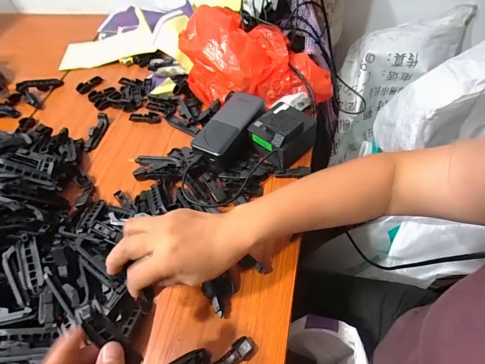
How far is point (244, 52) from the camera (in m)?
0.43
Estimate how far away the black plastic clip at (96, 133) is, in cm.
47.9
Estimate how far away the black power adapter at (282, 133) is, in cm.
42.3
